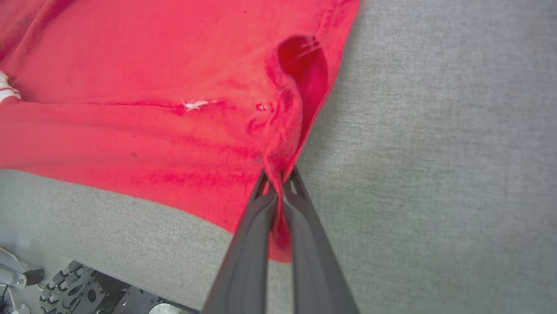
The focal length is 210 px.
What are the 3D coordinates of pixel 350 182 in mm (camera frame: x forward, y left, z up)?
(125, -43, -16)

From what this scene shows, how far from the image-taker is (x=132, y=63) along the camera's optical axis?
171 mm

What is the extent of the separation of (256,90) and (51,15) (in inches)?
9.94

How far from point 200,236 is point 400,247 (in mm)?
128

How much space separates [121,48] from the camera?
0.175 m

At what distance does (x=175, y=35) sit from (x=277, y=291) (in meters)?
0.195

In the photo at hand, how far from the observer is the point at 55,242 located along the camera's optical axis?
0.613 feet

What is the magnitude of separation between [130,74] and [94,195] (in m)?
0.105

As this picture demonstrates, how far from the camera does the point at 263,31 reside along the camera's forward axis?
0.143 m

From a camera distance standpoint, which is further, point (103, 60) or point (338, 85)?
point (103, 60)

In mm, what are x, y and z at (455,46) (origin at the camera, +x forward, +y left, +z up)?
(117, -102, 62)

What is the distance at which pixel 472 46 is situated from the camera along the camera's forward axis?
115 millimetres

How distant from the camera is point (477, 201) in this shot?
0.111m

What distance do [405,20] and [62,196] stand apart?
30.1cm

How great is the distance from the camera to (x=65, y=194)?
7.17 inches

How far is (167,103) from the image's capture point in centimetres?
15.3

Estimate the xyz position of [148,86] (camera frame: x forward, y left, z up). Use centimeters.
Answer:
(16.5, 10.1, 5.4)

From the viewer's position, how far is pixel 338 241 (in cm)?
12.7

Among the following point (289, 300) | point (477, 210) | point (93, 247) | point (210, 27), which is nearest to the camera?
point (477, 210)

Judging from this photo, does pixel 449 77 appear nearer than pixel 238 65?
Yes

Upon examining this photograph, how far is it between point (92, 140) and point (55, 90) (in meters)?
0.082

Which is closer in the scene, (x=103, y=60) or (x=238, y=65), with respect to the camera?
(x=238, y=65)

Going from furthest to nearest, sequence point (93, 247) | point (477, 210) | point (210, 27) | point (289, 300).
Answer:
1. point (93, 247)
2. point (210, 27)
3. point (289, 300)
4. point (477, 210)
